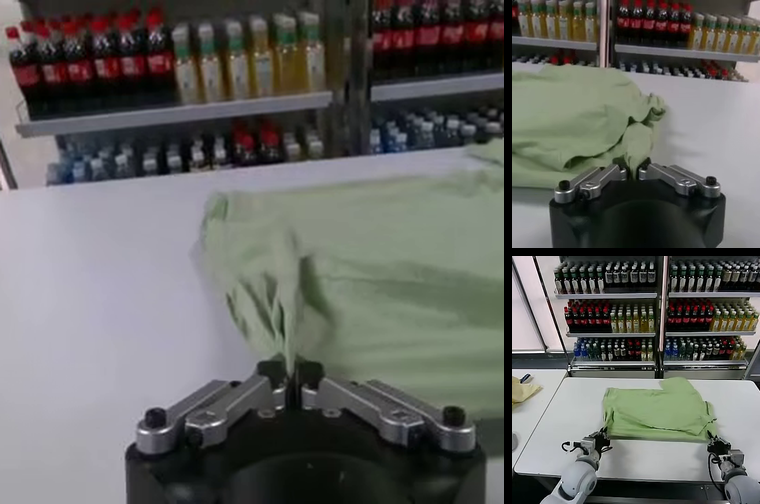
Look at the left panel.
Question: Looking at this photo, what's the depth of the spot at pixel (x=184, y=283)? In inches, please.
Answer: 13.7

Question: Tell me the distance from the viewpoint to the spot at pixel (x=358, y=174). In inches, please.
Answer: 20.5

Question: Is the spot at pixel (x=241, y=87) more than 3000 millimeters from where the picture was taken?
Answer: no

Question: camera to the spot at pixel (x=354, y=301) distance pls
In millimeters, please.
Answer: 310

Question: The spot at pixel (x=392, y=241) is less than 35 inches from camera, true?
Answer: yes

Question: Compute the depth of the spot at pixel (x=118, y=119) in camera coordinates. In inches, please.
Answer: 48.1

